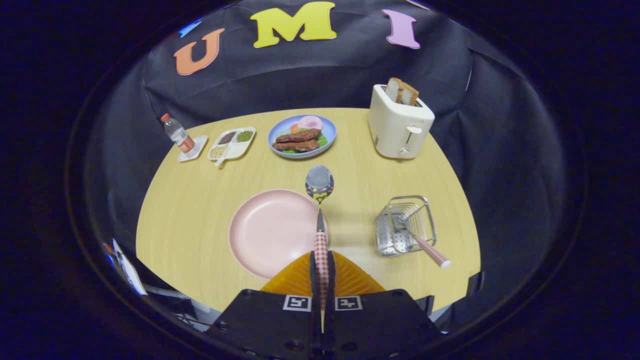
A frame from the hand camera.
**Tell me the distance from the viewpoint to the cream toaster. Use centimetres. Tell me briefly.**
Close to 31.7 centimeters.

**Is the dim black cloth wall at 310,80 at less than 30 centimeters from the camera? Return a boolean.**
false

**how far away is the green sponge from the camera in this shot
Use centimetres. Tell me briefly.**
I don't see any green sponge in this image.

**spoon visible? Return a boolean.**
true

